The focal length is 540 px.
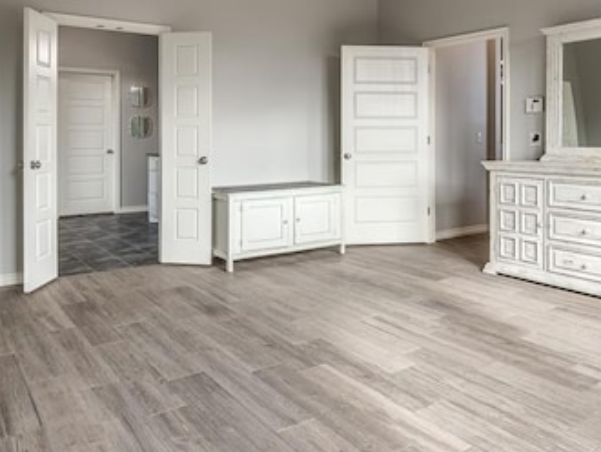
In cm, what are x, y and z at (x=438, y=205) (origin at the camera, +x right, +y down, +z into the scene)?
(160, -27, 621)

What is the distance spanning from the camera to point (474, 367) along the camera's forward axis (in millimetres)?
2849

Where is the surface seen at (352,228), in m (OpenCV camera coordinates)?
(0.56, -0.01, 5.74)

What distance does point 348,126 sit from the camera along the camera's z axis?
5578 mm

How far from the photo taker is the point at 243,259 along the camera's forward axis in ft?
17.0

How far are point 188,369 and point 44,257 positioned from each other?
2.11m

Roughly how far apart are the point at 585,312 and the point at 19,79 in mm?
4602

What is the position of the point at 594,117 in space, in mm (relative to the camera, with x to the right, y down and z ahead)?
(2349, -874, 4125)

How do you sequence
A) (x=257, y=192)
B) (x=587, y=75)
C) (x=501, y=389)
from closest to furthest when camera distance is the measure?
(x=501, y=389) → (x=587, y=75) → (x=257, y=192)

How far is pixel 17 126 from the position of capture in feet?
14.4

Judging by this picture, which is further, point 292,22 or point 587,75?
point 292,22

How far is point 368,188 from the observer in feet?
18.7

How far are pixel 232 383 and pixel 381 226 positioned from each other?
3.34 m

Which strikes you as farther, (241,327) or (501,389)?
(241,327)

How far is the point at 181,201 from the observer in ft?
16.4

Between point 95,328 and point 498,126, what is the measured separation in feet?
16.4

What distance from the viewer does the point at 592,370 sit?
2.79m

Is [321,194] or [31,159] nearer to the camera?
[31,159]

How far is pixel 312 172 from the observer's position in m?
6.04

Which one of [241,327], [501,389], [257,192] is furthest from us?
[257,192]

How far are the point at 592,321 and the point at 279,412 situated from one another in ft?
7.23

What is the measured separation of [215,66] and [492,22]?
108 inches

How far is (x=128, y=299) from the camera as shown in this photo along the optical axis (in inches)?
160
